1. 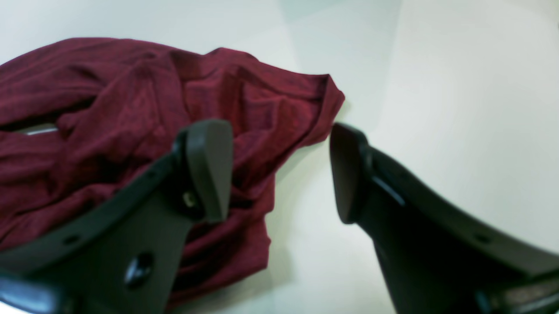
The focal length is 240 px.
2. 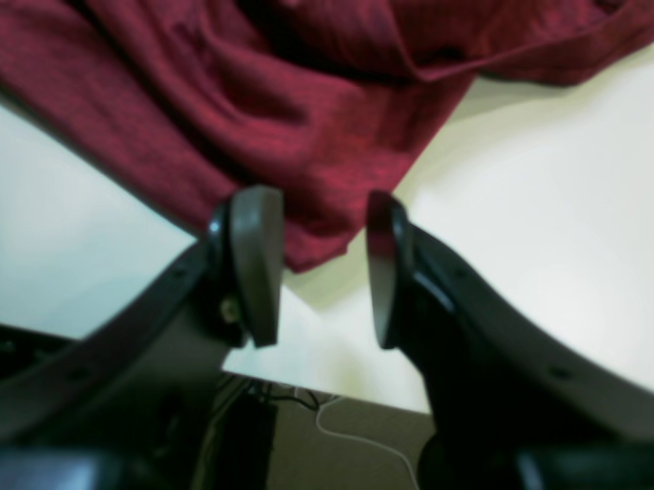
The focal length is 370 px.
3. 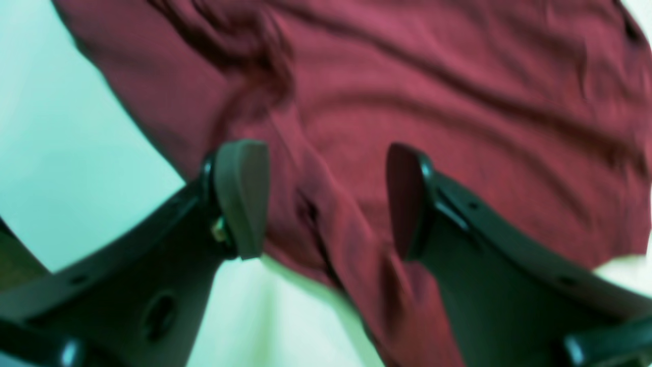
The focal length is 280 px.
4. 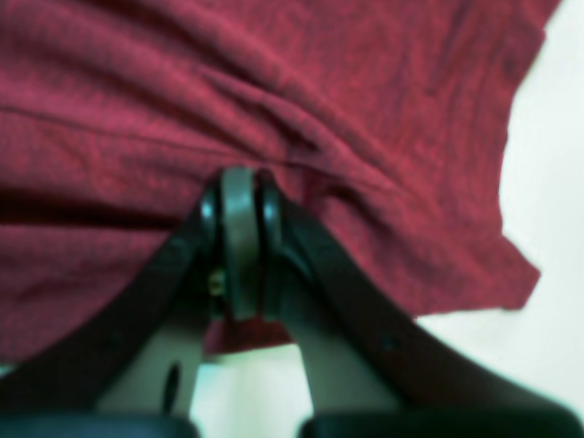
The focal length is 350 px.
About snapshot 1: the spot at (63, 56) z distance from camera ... 197 mm
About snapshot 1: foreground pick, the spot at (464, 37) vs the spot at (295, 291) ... the spot at (295, 291)
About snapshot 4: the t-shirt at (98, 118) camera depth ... 102 mm
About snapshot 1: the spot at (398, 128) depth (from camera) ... 238 mm
